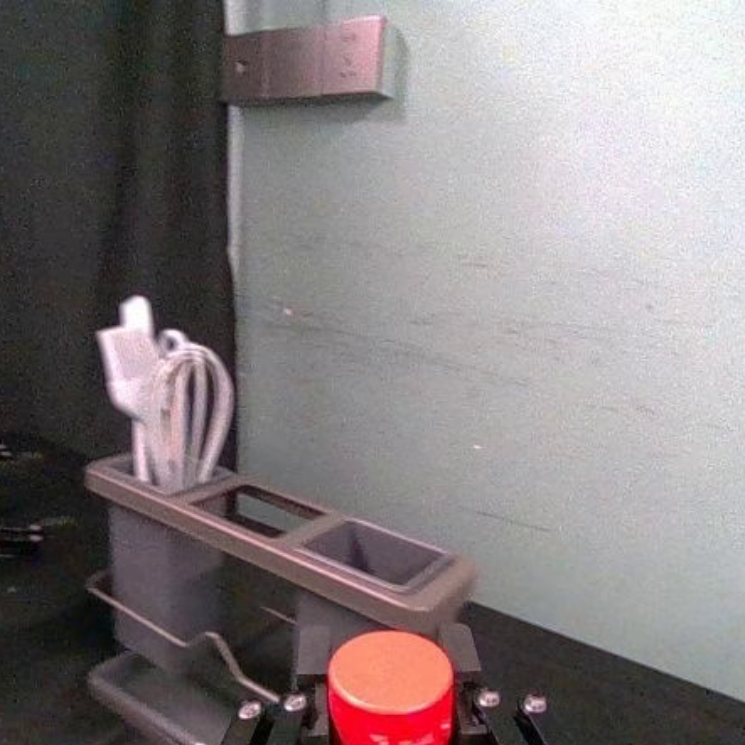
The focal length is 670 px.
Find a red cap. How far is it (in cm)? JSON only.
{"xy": [391, 708], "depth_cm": 12.4}
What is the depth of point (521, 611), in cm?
88.7
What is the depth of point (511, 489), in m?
0.861
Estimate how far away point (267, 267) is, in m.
1.004
